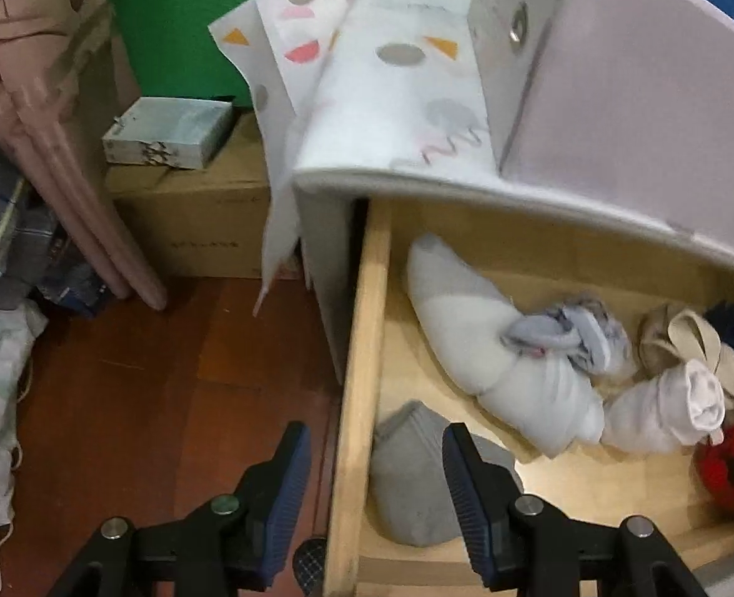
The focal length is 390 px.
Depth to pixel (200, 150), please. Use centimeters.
about 49.4 centimeters
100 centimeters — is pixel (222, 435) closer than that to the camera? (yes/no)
yes
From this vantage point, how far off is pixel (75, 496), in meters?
about 0.490 meters
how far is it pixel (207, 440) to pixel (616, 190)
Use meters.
about 0.621 meters
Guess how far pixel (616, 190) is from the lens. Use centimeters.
about 15.9 centimeters
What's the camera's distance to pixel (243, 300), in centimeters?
about 66.9 centimeters
